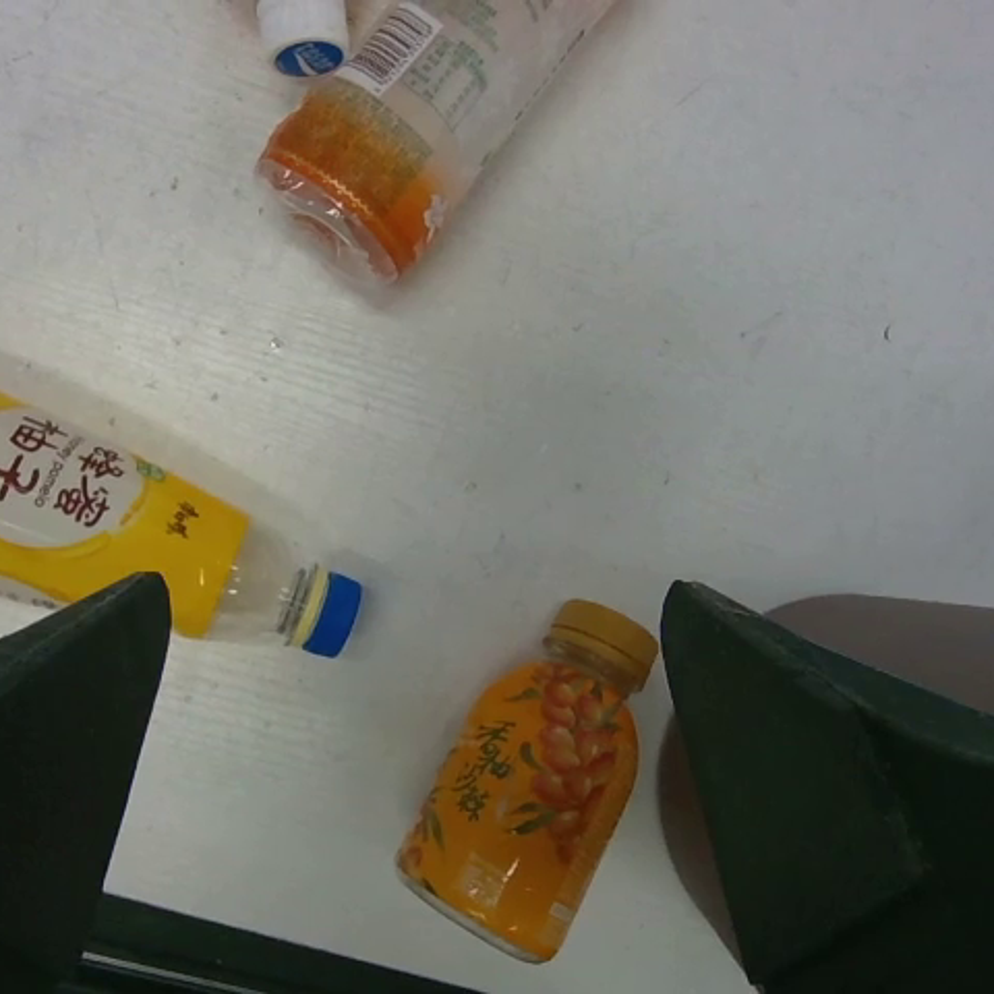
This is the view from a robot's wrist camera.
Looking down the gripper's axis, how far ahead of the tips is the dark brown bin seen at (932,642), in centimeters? about 4.4 centimeters
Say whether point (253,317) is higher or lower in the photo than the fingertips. higher
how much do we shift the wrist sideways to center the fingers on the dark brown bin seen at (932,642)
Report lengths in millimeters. right 158 millimeters
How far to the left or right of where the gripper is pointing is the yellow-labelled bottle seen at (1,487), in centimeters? left 13.0 centimeters
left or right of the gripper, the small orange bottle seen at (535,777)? right
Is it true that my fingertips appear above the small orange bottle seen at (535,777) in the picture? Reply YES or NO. YES
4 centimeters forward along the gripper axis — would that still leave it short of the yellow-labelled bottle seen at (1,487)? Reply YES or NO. YES
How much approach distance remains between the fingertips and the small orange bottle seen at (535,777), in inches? about 0.8 inches
